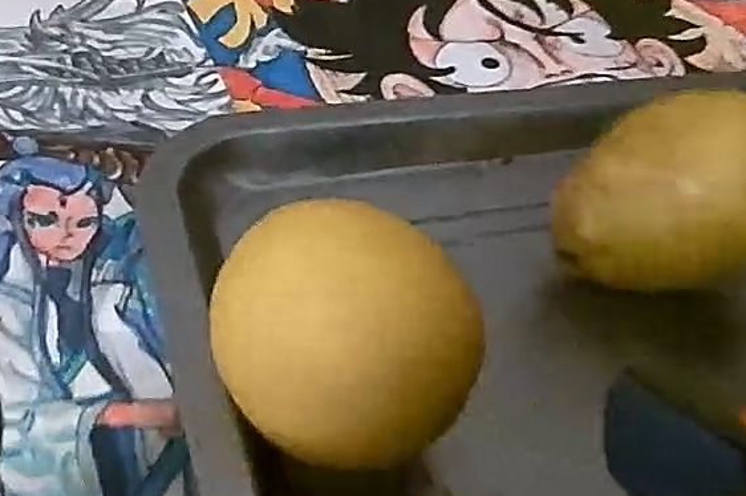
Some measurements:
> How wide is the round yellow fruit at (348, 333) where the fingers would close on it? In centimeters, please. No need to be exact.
approx. 6 centimeters
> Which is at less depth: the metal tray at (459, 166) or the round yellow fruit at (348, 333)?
the round yellow fruit
